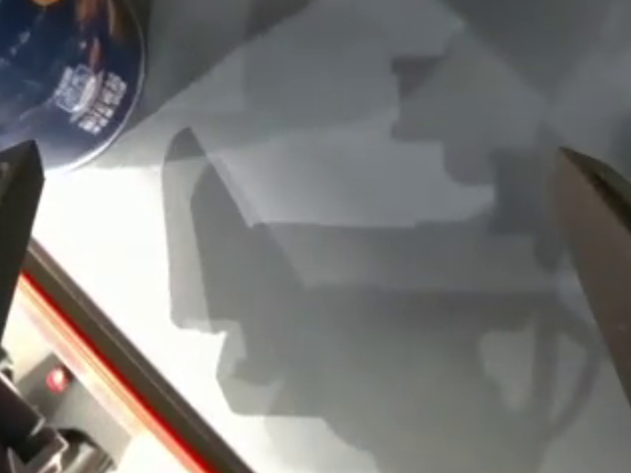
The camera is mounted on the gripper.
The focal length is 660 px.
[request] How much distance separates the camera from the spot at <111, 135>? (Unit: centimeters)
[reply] 19.3 centimeters.
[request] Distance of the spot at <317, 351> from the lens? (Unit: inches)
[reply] 7.9 inches.
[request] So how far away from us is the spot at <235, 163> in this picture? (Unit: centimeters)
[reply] 20.1 centimeters.
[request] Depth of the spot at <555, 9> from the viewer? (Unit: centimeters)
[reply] 21.0 centimeters.
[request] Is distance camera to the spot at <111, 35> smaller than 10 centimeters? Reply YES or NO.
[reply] NO.
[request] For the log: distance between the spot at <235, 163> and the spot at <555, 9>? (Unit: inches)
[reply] 4.4 inches.
